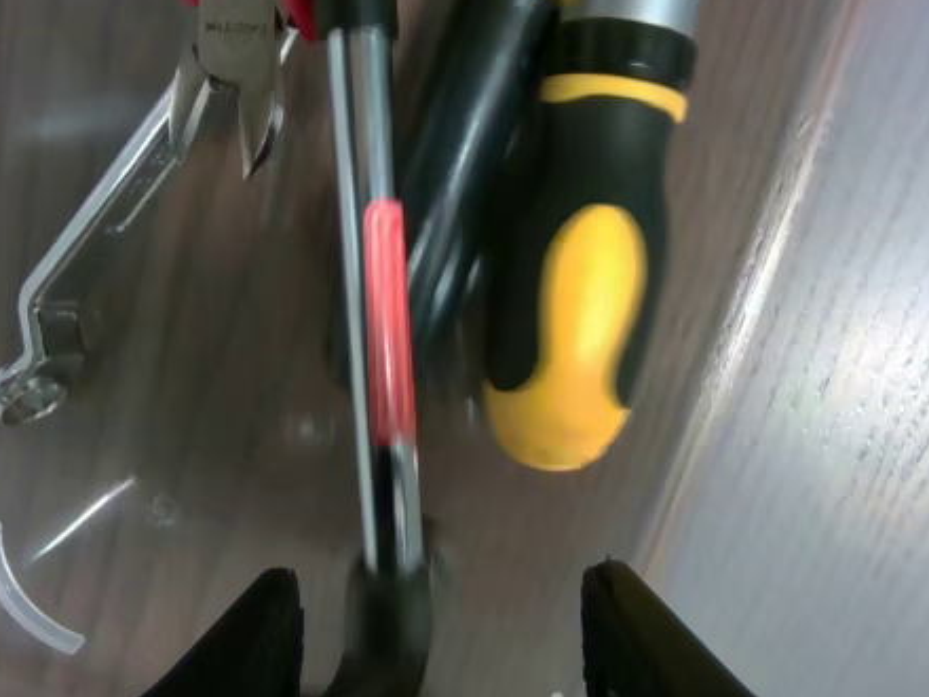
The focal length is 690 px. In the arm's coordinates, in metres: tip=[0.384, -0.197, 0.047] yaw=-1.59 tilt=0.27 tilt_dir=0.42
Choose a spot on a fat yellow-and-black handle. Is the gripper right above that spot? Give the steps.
Fat yellow-and-black handle: pixel (581, 243)
Going straight down, the gripper lands at: (492, 455)
Error right in the image ≈ 0.015 m
Error up in the image ≈ 0.048 m
Image right, in the arm's axes = (cos(yaw), sin(yaw)) = (cos(-1.59), sin(-1.59)) = (-0.019, -1.000)
Image up, in the arm's axes = (-sin(yaw), cos(yaw)) = (1.000, -0.019)
Move = error right × image right + error up × image up = 0.015 × (-0.019, -1.000) + 0.048 × (1.000, -0.019) = (0.048, -0.016) m
Target = tip + move = (0.384, -0.197) + (0.048, -0.016) = (0.432, -0.213) m
Length of the move = √(0.048² + (-0.016)²) = 0.051 m
Lined up (within 0.02 m)? 0.051 ≥ 0.02, so no
